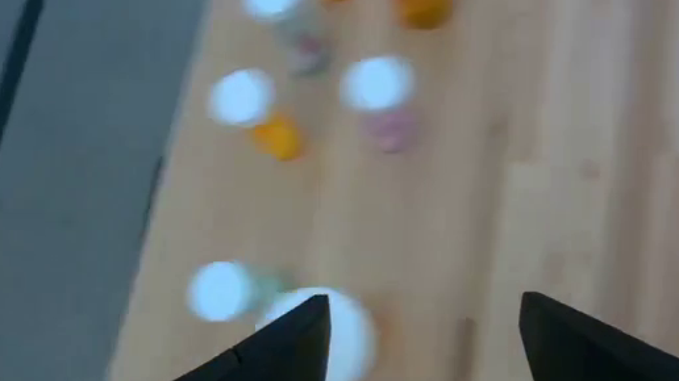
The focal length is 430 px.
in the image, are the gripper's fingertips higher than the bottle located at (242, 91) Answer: No.
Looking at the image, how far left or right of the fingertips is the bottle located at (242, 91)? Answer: About 8 centimetres left.
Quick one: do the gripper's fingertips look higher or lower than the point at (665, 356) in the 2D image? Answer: The gripper's fingertips are higher in the 2D image.
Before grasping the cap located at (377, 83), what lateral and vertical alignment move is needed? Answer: Roughly 1 centimetre left and 6 centimetres up.
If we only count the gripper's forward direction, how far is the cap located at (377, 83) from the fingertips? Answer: The cap located at (377, 83) is 11 centimetres ahead.
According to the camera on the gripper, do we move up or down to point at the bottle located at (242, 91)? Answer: Up, as the camera sees it.
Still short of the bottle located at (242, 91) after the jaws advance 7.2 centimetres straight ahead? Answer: Yes.
